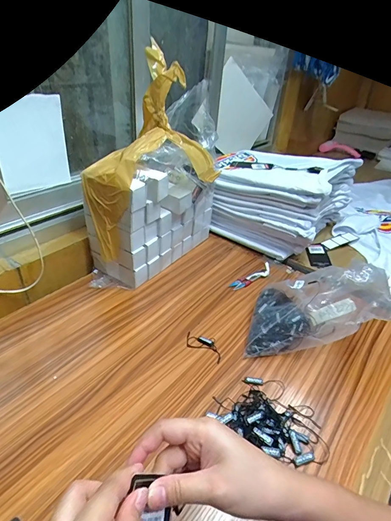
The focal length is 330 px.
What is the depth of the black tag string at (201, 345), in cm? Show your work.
Opposite edges: (186, 336), (220, 355)
Actual size ~ 6.7 cm
Apparent size = sqrt((220 - 186)**2 + (355 - 336)**2) = 39 px
Depth = focal length * actual size / apparent size = 330 * 6.7 / 39 = 56.7 cm
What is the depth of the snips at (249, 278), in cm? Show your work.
Opposite edges: (230, 287), (269, 263)
Actual size ~ 10.2 cm
Apparent size = sqrt((269 - 230)**2 + (287 - 263)**2) = 46 px
Depth = focal length * actual size / apparent size = 330 * 10.2 / 46 = 73.2 cm
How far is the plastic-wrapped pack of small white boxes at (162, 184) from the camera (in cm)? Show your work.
Opposite edges: (186, 81), (93, 264)
Actual size ~ 41.8 cm
Apparent size = sqrt((186 - 93)**2 + (264 - 81)**2) = 205 px
Depth = focal length * actual size / apparent size = 330 * 41.8 / 205 = 67.3 cm
